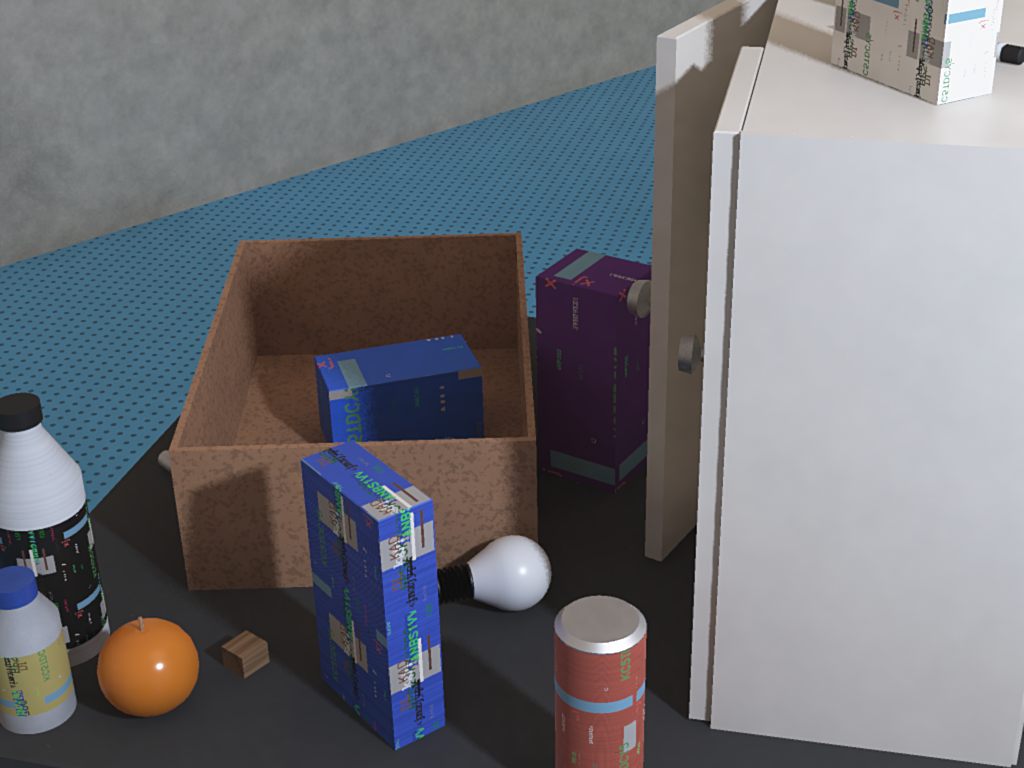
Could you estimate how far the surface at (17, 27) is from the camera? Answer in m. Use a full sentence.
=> Judging by eye, the surface at (17, 27) is 3.61 m from the camera.
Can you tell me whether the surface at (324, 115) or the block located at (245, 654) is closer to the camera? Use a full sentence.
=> Between the block located at (245, 654) and the surface at (324, 115), the nearer to the camera turns out to be the block located at (245, 654).
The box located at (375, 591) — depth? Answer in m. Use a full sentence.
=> The distance from the camera to the box located at (375, 591) is 0.94 m.
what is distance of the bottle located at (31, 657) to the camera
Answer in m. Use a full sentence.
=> In camera coordinates, the bottle located at (31, 657) has a depth of 0.99 m.
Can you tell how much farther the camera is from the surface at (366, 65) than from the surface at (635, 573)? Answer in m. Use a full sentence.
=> Behind the surface at (635, 573), at a greater camera distance, sits the surface at (366, 65), by 3.18 m.
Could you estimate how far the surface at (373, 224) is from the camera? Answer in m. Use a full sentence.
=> The picture puts the surface at (373, 224) at a depth of 3.98 m.
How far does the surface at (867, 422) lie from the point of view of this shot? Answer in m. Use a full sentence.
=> The surface at (867, 422) is at a depth of 0.88 m.
